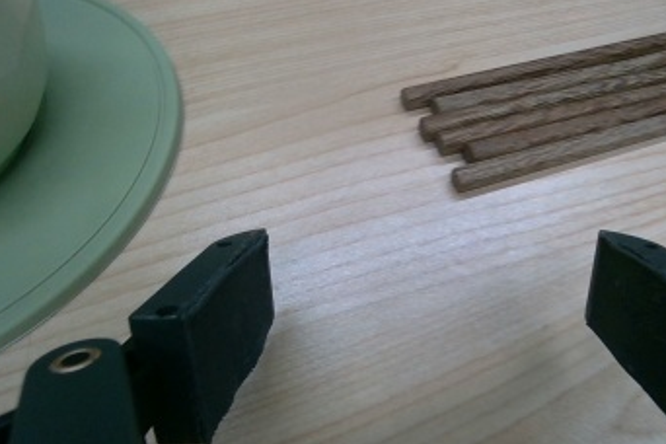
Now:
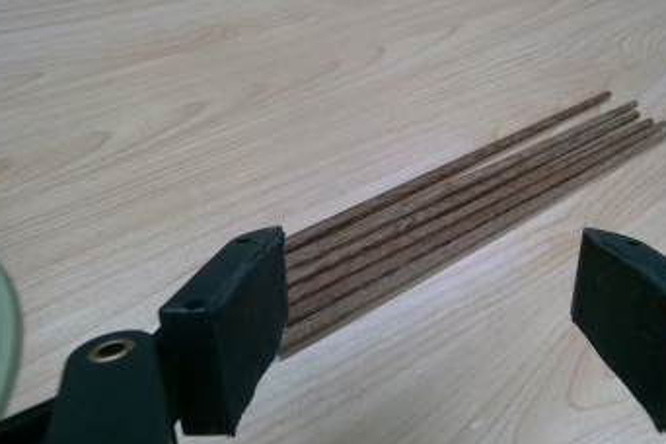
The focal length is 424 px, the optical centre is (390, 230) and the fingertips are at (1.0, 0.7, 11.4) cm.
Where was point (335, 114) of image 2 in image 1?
out of view
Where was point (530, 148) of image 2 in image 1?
out of view
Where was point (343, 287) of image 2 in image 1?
[542, 133]
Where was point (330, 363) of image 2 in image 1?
[518, 213]
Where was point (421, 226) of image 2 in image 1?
[633, 90]
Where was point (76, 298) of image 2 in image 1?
[237, 97]
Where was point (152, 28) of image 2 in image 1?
out of view
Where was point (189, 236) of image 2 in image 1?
[358, 60]
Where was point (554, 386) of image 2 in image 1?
out of view
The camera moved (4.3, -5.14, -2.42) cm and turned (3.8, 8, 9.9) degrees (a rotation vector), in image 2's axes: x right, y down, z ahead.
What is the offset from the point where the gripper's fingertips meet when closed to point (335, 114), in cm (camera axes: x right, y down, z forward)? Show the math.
Same point in image 1: out of view, so can't triangulate
Estimated depth ~ 23.6 cm
Right of the camera = (x - centre x) * depth / focal length = (335 - 390) * 23.6 / 424 = -3.1 cm
Down from the camera = (y - centre y) * depth / focal length = (114 - 230) * 23.6 / 424 = -6.5 cm
From the fingertips = (right, down, depth) - fingertips = (-3.1, -6.5, 23.6) - (1.0, 0.7, 11.4) = (-4.1, -7.2, 12.2) cm
If I closed now, would that point be between the fingertips? no
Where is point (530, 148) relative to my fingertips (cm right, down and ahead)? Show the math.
Same point in image 1: out of view, so can't triangulate
Estimated depth ~ 23.0 cm
Right of the camera = (x - centre x) * depth / focal length = (530 - 390) * 23.0 / 424 = 7.6 cm
Down from the camera = (y - centre y) * depth / focal length = (148 - 230) * 23.0 / 424 = -4.4 cm
From the fingertips = (right, down, depth) - fingertips = (7.6, -4.4, 23.0) - (1.0, 0.7, 11.4) = (6.6, -5.1, 11.6) cm
If I closed now, would that point be between the fingertips? no
